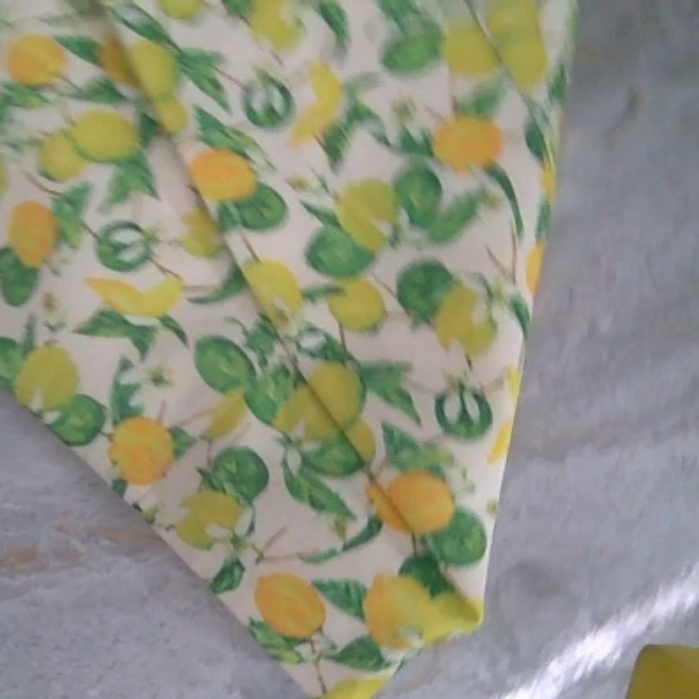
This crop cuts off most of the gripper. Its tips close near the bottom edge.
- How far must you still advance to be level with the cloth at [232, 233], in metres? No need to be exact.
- Around 0.18 m forward.
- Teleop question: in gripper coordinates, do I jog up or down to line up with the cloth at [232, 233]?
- Go up.
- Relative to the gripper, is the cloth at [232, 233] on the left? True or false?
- true
